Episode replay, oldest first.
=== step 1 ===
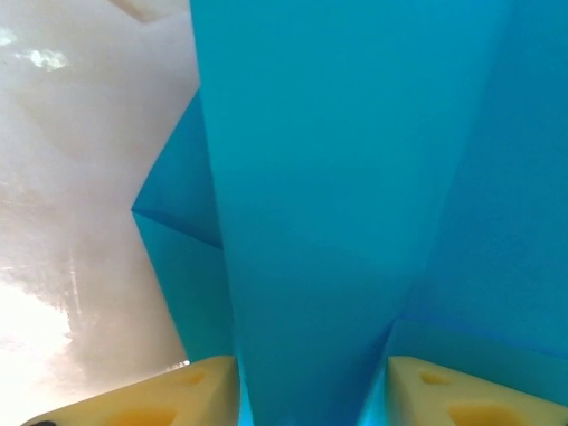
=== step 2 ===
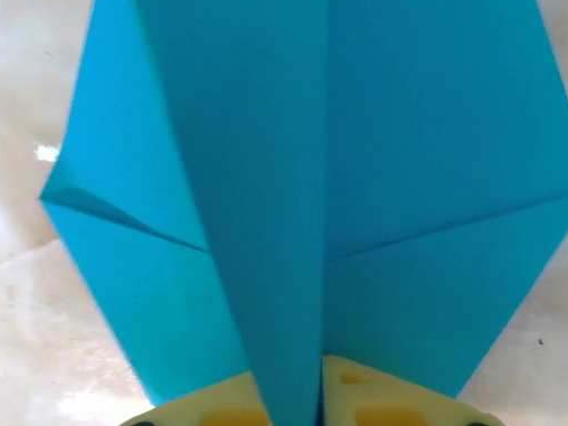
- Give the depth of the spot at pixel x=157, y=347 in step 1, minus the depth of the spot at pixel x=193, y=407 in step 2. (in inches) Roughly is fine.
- 1 inch
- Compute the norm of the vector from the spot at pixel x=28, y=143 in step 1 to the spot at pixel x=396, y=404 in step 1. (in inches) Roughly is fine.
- 3 inches
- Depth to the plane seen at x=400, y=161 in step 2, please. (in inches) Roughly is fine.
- 3 inches
